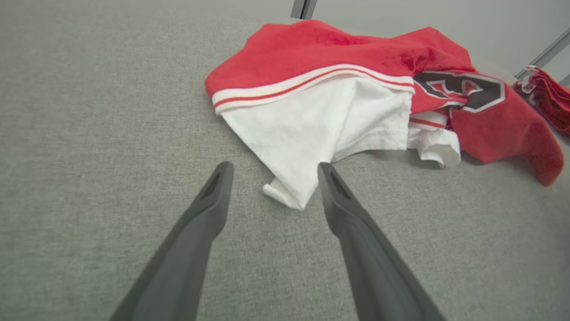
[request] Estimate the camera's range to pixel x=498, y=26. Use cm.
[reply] around 73.1 centimetres
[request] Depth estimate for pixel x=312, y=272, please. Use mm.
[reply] around 131 millimetres
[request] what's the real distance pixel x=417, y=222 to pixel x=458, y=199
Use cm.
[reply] around 5.7 centimetres
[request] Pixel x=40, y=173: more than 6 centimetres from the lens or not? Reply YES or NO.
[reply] YES
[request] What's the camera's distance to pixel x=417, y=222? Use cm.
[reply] around 16.7 centimetres
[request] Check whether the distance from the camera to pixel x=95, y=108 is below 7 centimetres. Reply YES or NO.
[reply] NO
